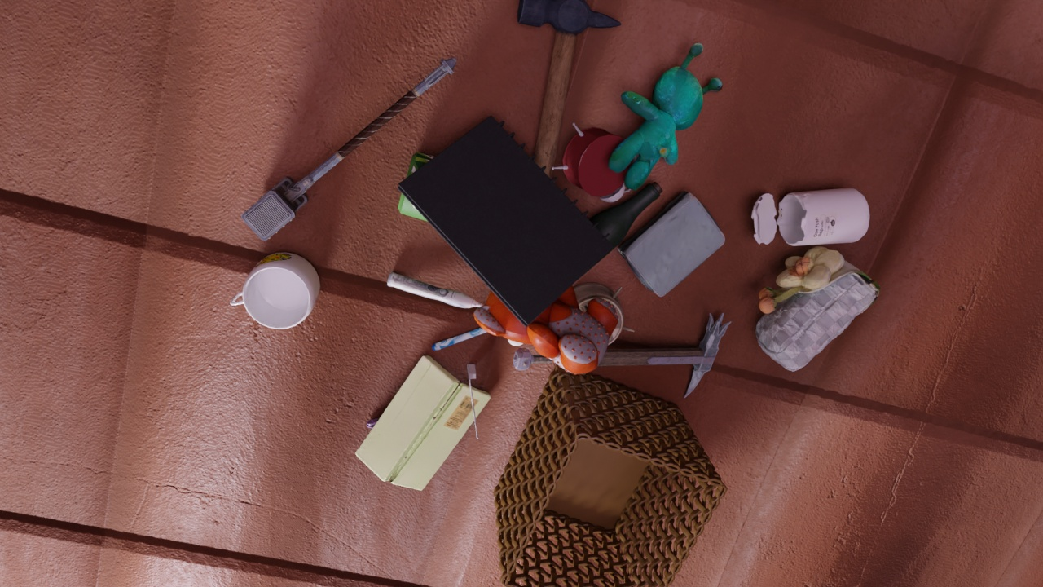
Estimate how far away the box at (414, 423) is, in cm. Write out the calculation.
Edge pixels: (455, 377), (381, 481)
Actual size ≈ 18.7 cm
Apparent size = √((455 - 381)² + (481 - 377)²) = 128 px
Focal length ≈ 750 px
Depth = focal length · actual size / apparent size = 750 · 18.7 / 128 = 109.6 cm
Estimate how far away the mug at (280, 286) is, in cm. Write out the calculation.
Edge pixels: (304, 258), (258, 324)
Actual size ≈ 10.8 cm
Apparent size = √((304 - 258)² + (324 - 258)²) = 80 px
Depth = focal length · actual size / apparent size = 750 · 10.8 / 80 = 101.3 cm
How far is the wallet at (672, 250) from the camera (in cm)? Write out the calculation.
Edge pixels: (636, 278), (710, 214)
Actual size ≈ 13.6 cm
Apparent size = √((710 - 636)² + (278 - 214)²) = 98 px
Depth = focal length · actual size / apparent size = 750 · 13.6 / 98 = 104.1 cm
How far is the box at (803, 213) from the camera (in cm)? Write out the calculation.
Edge pixels: (753, 222), (870, 214)
Actual size ≈ 16.1 cm
Apparent size = √((870 - 753)² + (222 - 214)²) = 117 px
Depth = focal length · actual size / apparent size = 750 · 16.1 / 117 = 103.2 cm
